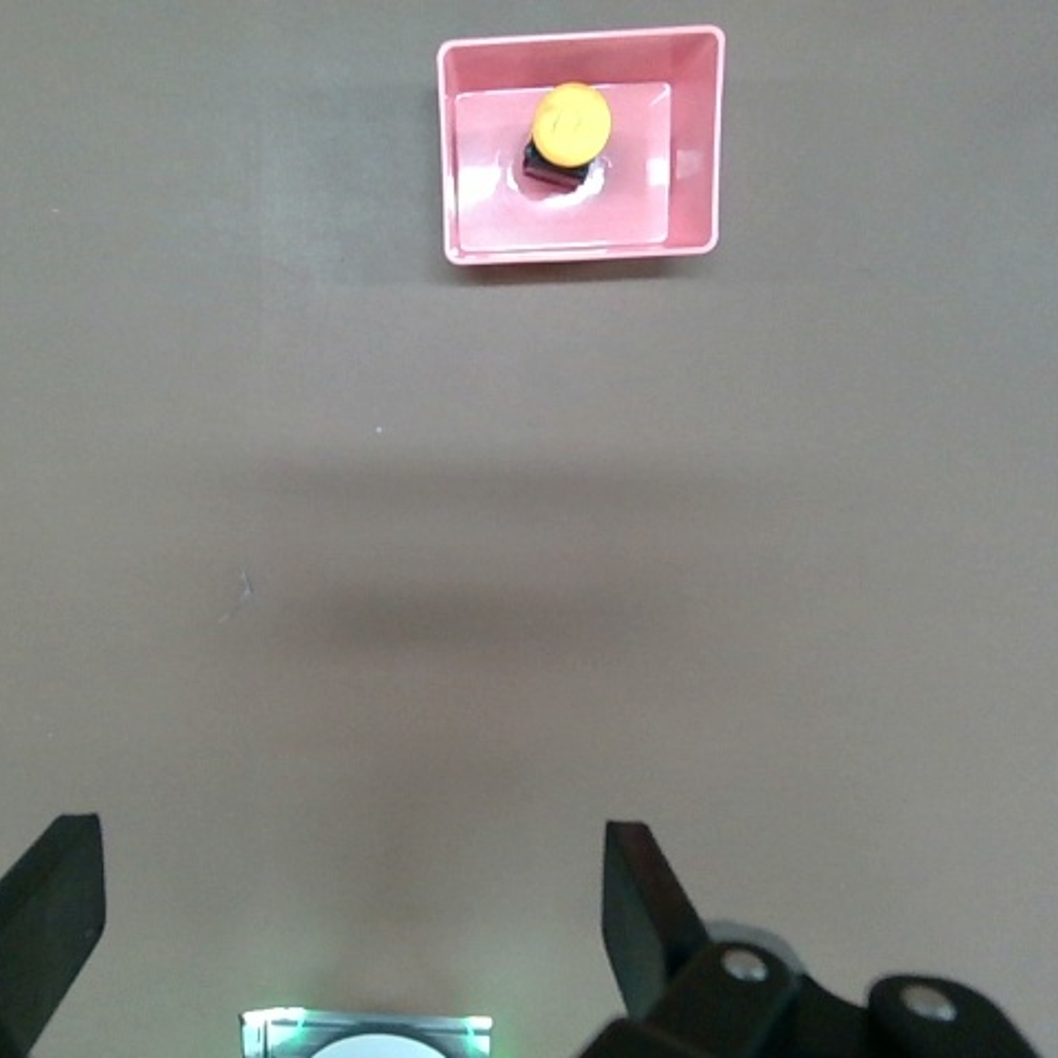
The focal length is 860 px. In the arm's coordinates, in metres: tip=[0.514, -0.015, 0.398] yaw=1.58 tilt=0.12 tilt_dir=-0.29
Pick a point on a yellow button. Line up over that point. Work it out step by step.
Yellow button: pixel (571, 126)
Going straight down, the gripper lands at: (416, 483)
Error right in the picture ≈ 0.082 m
Error up in the picture ≈ 0.196 m
Picture right, in the arm's axes = (cos(yaw), sin(yaw)) = (cos(1.58), sin(1.58)) = (-0.009, 1.000)
Picture up, in the arm's axes = (-sin(yaw), cos(yaw)) = (-1.000, -0.009)
Move = error right × picture right + error up × picture up = 0.082 × (-0.009, 1.000) + 0.196 × (-1.000, -0.009) = (-0.197, 0.080) m
New position = tip + move = (0.514, -0.015) + (-0.197, 0.080) = (0.317, 0.065) m
Length of the move = √((-0.197)² + 0.080²) = 0.213 m
Lined up before moving (within 0.02 m)? 0.213 ≥ 0.02, so no
